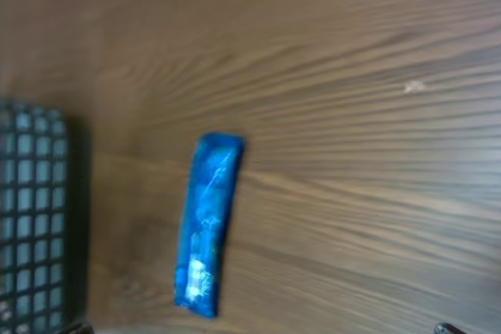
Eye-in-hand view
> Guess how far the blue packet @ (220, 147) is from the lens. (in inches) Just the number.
15.3
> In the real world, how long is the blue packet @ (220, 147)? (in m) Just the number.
0.191
